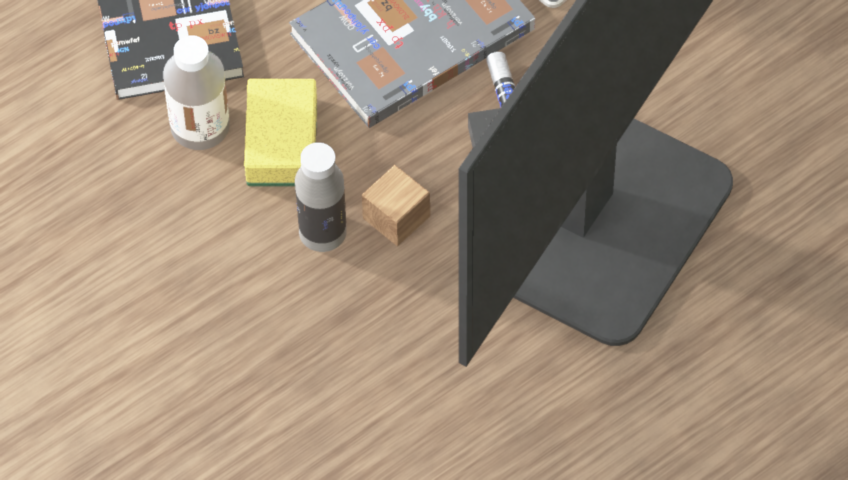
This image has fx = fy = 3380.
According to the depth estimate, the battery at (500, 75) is 3.15 m from the camera.
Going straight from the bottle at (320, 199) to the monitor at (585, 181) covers 0.24 m.
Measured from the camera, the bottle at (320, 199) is 3.00 m away.
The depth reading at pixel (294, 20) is 3.18 m.
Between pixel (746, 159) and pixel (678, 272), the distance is 0.14 m.
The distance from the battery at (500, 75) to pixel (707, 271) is 0.27 m.
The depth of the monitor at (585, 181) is 2.94 m.
